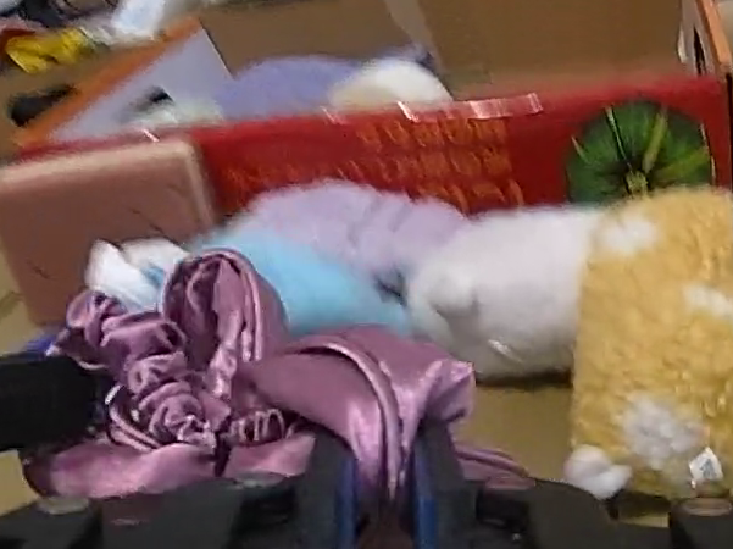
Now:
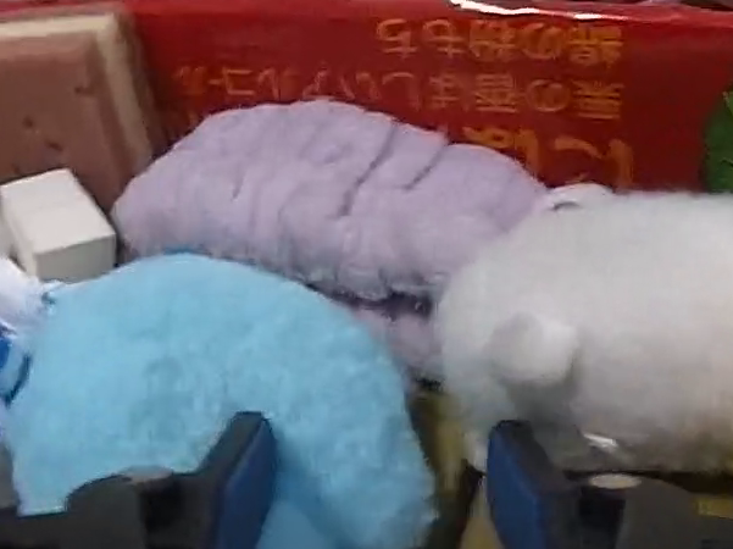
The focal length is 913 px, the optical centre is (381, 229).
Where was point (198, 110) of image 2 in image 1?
[244, 197]
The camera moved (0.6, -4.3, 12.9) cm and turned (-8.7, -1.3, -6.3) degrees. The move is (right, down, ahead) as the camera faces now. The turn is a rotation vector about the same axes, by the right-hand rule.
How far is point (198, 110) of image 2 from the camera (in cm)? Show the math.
In image 1: (244, 197)
Lens distortion: small
Without the rotation = (244, 197) rotated by (8.7, 1.3, 6.3) degrees = (275, 43)
Parallax in x = 275 - 198 = 77 px
Pixels from centre = 275 - 381 = -106 px
Depth = (focal length * move right - pixels from centre * move ahead) / parallax = (913 * 0.6 - (-106) * 12.9) / 77 = (547.8 - (-1367.4)) / 77 = 1915.2 / 77 = 24.9 cm
